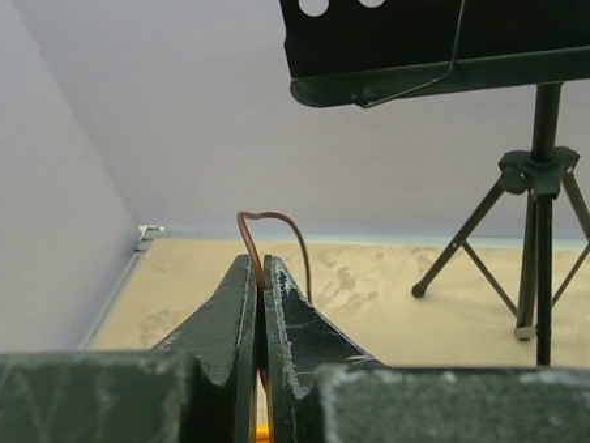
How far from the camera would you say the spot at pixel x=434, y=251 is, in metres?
0.827 m.
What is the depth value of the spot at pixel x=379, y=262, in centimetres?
83.6 cm.
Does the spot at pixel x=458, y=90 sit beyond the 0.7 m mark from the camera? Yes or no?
No.
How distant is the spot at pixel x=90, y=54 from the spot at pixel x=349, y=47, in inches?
21.4 in.
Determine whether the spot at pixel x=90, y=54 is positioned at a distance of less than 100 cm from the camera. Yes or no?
Yes.
